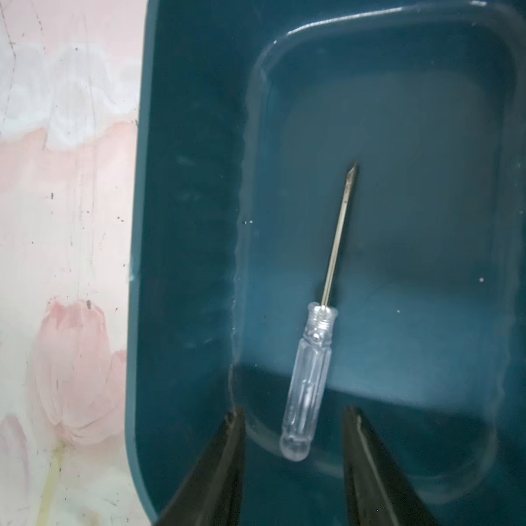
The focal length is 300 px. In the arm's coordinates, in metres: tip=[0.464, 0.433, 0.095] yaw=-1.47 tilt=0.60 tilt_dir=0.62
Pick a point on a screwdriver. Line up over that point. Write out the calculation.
Screwdriver: at (307, 384)
Going straight down, the gripper lands at: (331, 366)
Gap right in the picture ~ -0.012 m
Gap up in the picture ~ -0.009 m
Picture right, in the arm's axes = (cos(yaw), sin(yaw)) = (cos(-1.47), sin(-1.47)) = (0.101, -0.995)
Picture up, in the arm's axes = (-sin(yaw), cos(yaw)) = (0.995, 0.101)
Move = gap right * picture right + gap up * picture up = -0.012 * (0.101, -0.995) + (-0.009) * (0.995, 0.101) = (-0.010, 0.011) m
Goal = tip + move = (0.464, 0.433) + (-0.010, 0.011) = (0.454, 0.444) m
Distance to move = sqrt((-0.010)**2 + 0.011**2) = 0.015 m
Lined up before moving (within 0.02 m)? 0.015 < 0.02, so yes
